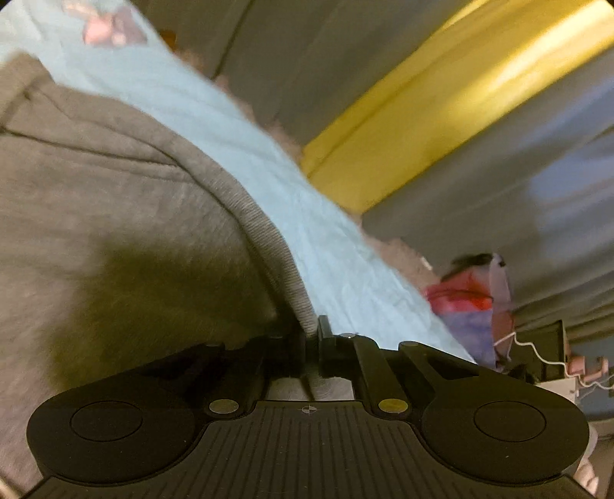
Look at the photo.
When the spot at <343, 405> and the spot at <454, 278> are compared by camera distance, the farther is the spot at <454, 278>.
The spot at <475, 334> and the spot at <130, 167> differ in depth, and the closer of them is the spot at <130, 167>.
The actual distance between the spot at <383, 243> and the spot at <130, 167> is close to 0.984 m.
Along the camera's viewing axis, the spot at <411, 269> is 1.073 m out.
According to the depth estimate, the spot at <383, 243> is 1.030 m from the camera.
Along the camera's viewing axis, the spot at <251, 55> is 0.641 m out.
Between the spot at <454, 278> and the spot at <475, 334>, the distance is 0.241 m.
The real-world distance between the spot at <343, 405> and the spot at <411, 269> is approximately 1.088 m.
